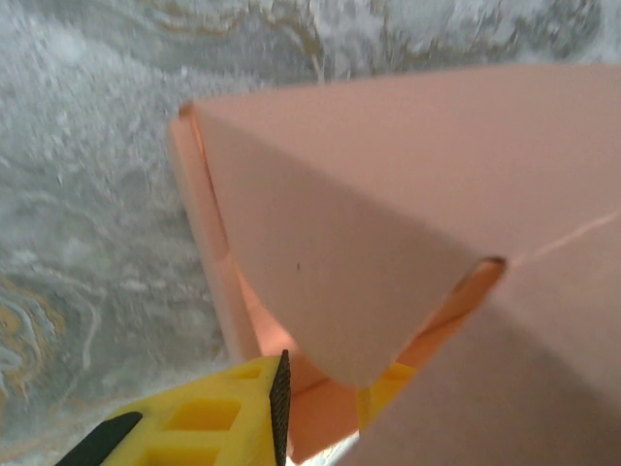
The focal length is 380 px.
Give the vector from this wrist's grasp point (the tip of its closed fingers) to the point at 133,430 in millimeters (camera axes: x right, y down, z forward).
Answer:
(-30, -4, -34)

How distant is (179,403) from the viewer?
66 mm

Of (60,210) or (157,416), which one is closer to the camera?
(157,416)

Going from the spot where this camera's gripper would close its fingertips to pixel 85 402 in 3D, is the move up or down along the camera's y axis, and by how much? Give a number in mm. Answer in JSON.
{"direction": "down", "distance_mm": 20}

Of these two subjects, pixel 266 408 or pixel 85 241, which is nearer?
pixel 266 408

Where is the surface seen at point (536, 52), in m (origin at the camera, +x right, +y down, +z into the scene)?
(0.139, -0.114, 0.238)

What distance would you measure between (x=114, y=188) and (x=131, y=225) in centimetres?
1.4

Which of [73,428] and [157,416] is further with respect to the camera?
[73,428]

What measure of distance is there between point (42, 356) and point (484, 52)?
25.5cm

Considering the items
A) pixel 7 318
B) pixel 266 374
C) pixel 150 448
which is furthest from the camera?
pixel 7 318

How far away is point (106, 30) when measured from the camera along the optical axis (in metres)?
0.141

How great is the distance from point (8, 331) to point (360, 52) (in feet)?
0.590

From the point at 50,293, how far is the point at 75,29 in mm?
95

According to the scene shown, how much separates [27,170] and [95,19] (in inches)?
2.43

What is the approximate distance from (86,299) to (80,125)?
0.061m

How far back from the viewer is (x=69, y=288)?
4.90 inches

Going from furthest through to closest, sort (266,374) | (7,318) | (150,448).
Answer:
(7,318), (266,374), (150,448)

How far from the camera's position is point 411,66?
0.197m

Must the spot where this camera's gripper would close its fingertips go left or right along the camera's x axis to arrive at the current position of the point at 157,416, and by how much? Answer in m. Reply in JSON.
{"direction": "left", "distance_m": 0.027}

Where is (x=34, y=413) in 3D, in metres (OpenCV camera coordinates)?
(-0.087, 0.055, 0.116)

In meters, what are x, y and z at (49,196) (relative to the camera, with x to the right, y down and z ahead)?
(-0.089, -0.012, 0.126)

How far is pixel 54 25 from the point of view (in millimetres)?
134

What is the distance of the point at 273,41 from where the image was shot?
167 millimetres

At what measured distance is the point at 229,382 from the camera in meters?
0.074

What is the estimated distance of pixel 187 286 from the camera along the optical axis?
13.9 cm

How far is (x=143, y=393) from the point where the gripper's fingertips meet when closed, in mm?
72

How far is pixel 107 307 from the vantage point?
0.128 meters
